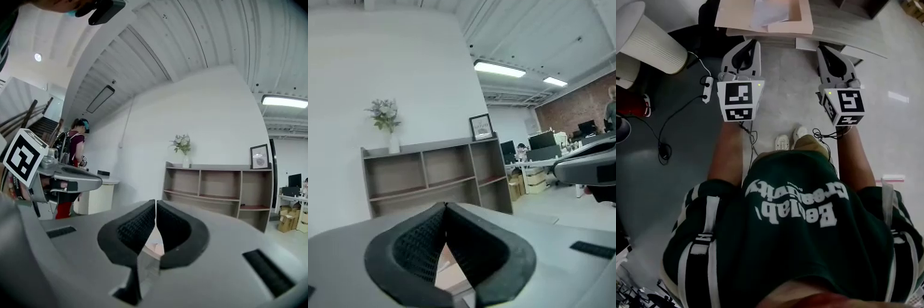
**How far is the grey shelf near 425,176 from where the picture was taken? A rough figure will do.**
77 cm.

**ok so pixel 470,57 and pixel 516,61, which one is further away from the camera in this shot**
Pixel 516,61 lies farther out.

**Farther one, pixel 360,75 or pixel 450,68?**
Pixel 450,68, it's more distant.

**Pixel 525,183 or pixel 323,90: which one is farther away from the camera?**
The more distant is pixel 525,183.

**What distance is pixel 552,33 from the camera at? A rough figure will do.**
It's roughly 199 cm from the lens.

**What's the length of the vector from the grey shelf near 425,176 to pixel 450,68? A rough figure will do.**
My estimate is 96 cm.

